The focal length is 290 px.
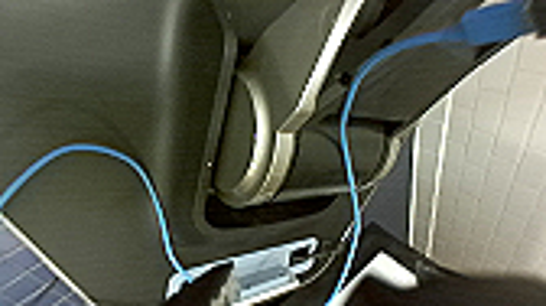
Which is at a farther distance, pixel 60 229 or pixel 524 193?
pixel 524 193

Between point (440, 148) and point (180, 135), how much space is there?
116.4cm

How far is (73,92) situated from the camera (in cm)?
20.3

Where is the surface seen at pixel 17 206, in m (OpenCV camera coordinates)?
(-0.174, 0.031, 0.200)

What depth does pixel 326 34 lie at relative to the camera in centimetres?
17.8

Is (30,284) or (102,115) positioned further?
(30,284)

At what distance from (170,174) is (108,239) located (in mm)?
74

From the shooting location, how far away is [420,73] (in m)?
0.228

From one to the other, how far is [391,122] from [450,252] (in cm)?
145.6

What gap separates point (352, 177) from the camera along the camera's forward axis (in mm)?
261

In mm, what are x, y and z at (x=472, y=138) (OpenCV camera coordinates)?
(713, -80, 1017)

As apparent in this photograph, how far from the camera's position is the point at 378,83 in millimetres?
220

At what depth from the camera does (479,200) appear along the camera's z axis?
1.136m

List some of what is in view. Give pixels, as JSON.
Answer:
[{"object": "blue cable", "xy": [349, 164]}]

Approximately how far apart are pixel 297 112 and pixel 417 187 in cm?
134.6

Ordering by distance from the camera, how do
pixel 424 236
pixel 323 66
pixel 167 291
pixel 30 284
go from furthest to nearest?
1. pixel 424 236
2. pixel 30 284
3. pixel 167 291
4. pixel 323 66

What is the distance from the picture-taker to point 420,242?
1558 mm

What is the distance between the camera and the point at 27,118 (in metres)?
0.193
